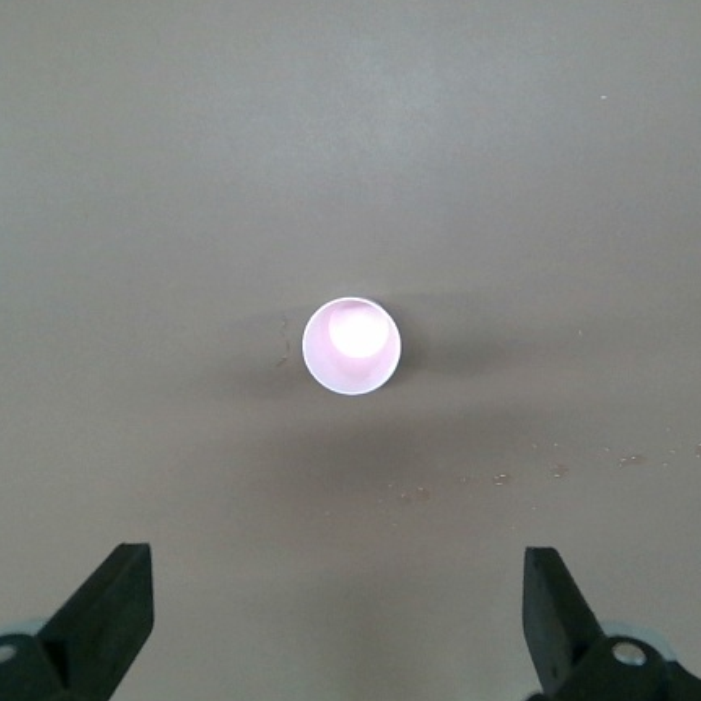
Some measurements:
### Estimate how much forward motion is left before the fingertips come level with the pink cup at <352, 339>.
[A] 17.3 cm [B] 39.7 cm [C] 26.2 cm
[B]

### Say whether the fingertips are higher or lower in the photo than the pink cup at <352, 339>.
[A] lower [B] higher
[A]

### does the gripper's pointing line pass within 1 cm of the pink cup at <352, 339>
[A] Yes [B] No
[B]

